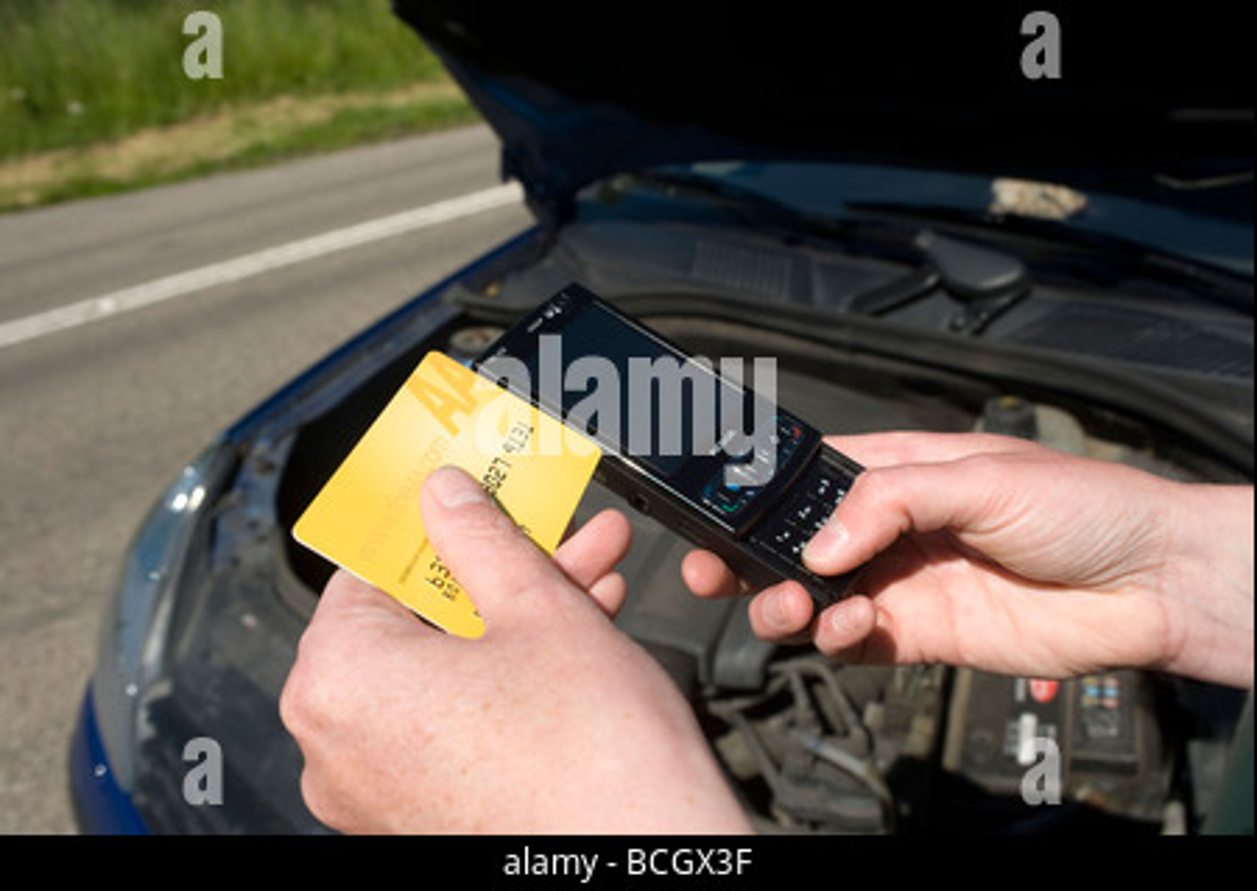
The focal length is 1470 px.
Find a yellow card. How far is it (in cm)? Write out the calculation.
Location: (423, 445)
Opposite edges: (322, 554), (554, 420)
Span in the image = √((554 − 322)² + (554 − 420)²) = 268 px
Physical span ≈ 7.2 cm
Distance = focal length × physical span / span in the image = 1470 × 7.2 / 268 = 39.5 cm
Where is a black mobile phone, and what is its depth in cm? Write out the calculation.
Location: (680, 437)
Opposite edges: (520, 319), (844, 579)
Span in the image = √((844 − 520)² + (579 − 319)²) = 415 px
Physical span ≈ 11.9 cm
Distance = focal length × physical span / span in the image = 1470 × 11.9 / 415 = 42.2 cm
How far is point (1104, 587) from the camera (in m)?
0.434
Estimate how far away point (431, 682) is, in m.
0.365
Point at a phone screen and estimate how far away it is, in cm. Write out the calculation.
Location: (638, 395)
Opposite edges: (515, 344), (752, 442)
Span in the image = √((752 − 515)² + (442 − 344)²) = 256 px
Physical span ≈ 7.2 cm
Distance = focal length × physical span / span in the image = 1470 × 7.2 / 256 = 41.3 cm
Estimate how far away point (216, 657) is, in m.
0.580
